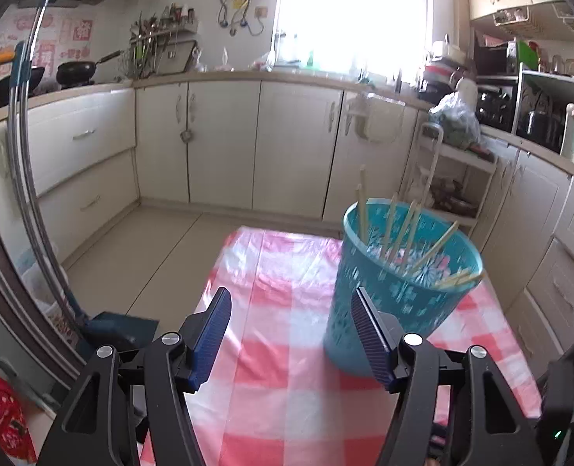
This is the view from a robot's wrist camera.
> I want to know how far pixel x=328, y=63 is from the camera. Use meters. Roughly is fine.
1.29 meters
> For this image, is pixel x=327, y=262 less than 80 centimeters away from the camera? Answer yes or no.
yes
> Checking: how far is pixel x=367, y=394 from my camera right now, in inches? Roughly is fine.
8 inches
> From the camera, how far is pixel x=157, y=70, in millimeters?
1176 millimeters
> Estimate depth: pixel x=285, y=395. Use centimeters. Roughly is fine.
20 centimeters
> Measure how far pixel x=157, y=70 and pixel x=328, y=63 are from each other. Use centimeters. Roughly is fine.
116 centimeters
